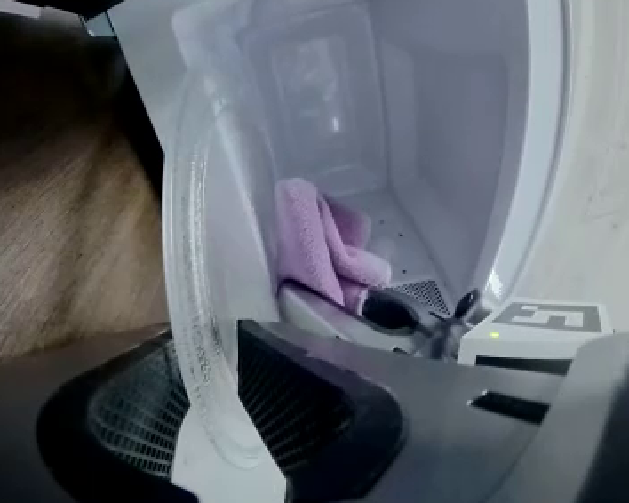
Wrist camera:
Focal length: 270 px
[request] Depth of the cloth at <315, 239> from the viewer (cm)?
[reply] Depth: 17.8 centimetres.
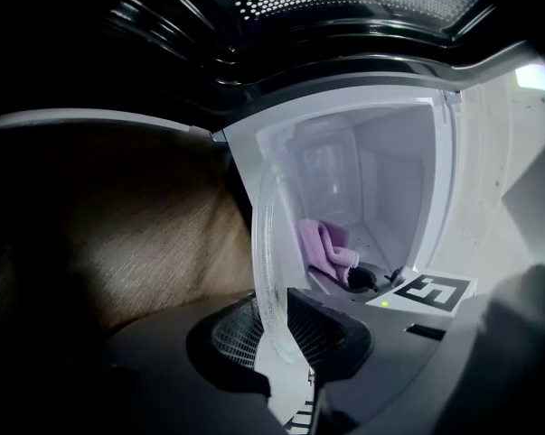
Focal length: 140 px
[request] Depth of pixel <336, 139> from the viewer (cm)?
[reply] Depth: 30.8 centimetres.
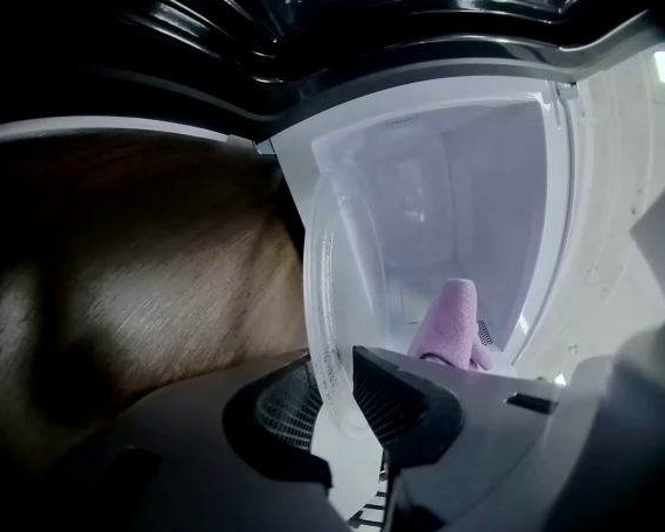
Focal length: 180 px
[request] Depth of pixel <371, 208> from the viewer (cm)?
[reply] Depth: 38.3 centimetres.
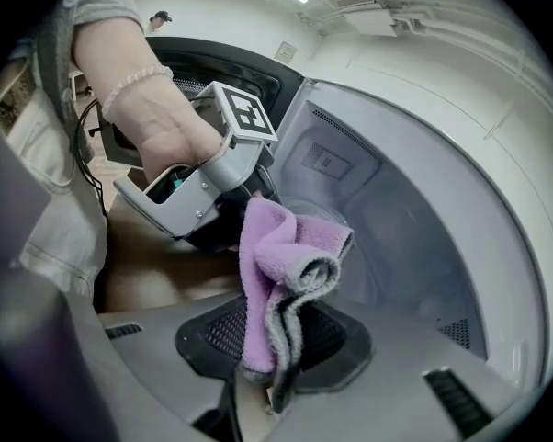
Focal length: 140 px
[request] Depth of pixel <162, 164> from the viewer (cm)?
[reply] Depth: 8.3 centimetres.
